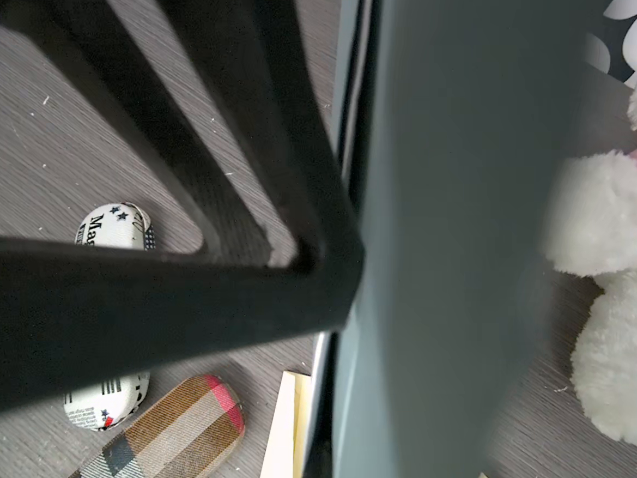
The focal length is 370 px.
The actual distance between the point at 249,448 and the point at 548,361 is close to 0.25m.
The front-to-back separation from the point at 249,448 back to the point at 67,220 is 0.06m.
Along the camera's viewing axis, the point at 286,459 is 0.26m out.
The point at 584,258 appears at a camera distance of 0.20m.
